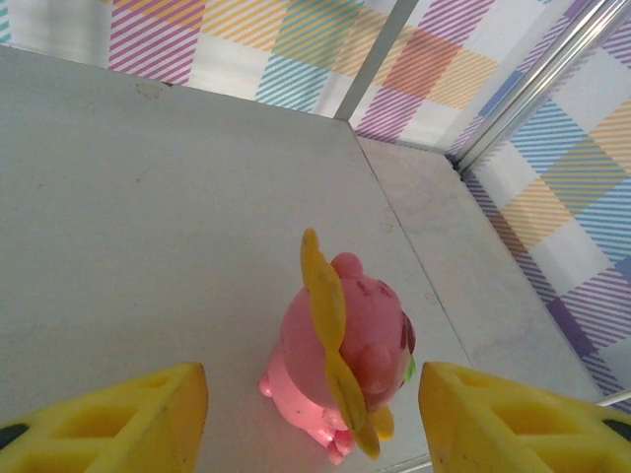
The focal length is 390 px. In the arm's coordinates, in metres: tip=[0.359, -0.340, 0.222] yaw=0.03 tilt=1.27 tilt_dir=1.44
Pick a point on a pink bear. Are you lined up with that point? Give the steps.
Pink bear: at (378, 345)
Spot straight below the gripper: (313, 384)
Error right in the image: about 0.006 m
Error up in the image: about 0.001 m
Image right, in the arm's axes = (cos(yaw), sin(yaw)) = (cos(0.03), sin(0.03)) = (1.000, 0.030)
Image up, in the arm's axes = (-sin(yaw), cos(yaw)) = (-0.030, 1.000)
Move = error right * image right + error up * image up = 0.006 * (1.000, 0.030) + 0.001 * (-0.030, 1.000) = (0.006, 0.001) m
New position = tip + move = (0.359, -0.340) + (0.006, 0.001) = (0.365, -0.339) m
Distance to move = sqrt(0.006^2 + 0.001^2) = 0.006 m
Lined up (within 0.02 m)? 0.006 < 0.02, so yes
